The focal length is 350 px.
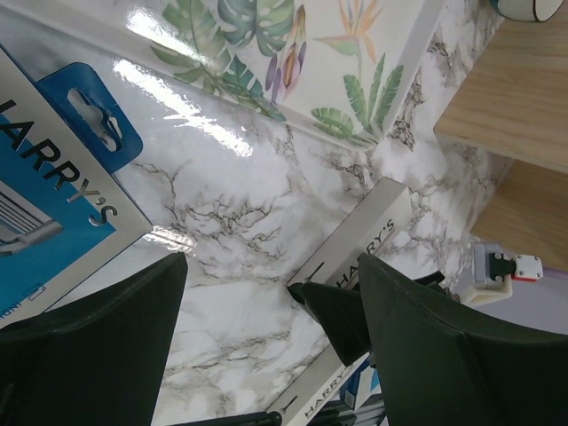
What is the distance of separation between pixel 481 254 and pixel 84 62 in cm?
31.0

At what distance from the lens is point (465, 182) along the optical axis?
0.58 meters

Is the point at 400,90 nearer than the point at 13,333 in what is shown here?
No

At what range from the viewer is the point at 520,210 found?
684 millimetres

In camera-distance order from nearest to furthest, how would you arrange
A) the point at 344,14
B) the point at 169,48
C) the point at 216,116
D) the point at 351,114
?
the point at 169,48 → the point at 216,116 → the point at 344,14 → the point at 351,114

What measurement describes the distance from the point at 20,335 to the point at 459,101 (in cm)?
46.7

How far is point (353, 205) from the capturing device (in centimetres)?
37.9

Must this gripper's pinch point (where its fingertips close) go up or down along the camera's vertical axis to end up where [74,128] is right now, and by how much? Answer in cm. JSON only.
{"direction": "up", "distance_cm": 5.8}

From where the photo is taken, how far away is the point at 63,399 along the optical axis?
2.76 inches

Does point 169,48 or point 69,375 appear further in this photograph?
point 169,48

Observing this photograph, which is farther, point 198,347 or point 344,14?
point 198,347

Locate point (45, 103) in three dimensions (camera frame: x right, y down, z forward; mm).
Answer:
(-94, -44, 134)

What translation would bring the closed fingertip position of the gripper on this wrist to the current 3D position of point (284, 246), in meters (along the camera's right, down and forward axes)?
(0.005, 0.009, 0.179)

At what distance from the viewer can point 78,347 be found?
7.4 cm

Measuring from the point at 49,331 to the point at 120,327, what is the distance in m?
0.02

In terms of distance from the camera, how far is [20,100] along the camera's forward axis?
128 mm

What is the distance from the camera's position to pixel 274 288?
13.67 inches

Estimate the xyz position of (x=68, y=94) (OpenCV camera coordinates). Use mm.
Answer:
(-96, -54, 151)

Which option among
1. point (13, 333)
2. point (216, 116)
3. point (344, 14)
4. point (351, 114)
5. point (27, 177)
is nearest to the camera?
point (13, 333)

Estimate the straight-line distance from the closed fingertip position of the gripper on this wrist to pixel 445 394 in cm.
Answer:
9.0

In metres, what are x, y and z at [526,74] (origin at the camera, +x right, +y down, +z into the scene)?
(0.270, -0.161, 0.386)

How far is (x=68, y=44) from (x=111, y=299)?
0.429ft

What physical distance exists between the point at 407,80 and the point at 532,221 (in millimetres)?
521

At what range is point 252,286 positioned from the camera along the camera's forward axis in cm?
32.3

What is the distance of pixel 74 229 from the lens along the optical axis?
162 mm

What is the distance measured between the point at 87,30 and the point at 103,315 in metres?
0.13

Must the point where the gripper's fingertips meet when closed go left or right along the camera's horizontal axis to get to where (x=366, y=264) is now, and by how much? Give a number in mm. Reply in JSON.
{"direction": "right", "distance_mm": 38}
